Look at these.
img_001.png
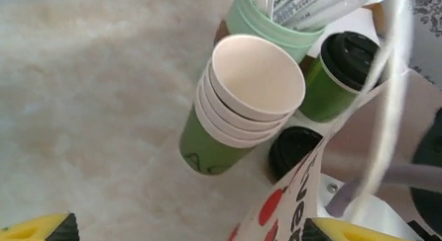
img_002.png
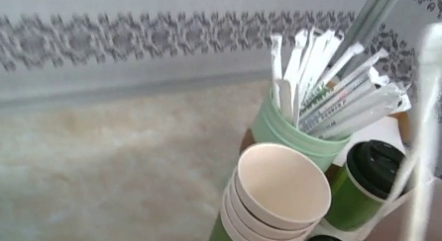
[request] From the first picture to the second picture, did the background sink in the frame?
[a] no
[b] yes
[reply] [b]
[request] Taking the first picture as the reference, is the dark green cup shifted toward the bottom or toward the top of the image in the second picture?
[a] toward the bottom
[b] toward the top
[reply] [a]
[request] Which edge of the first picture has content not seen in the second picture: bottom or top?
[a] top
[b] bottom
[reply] [b]
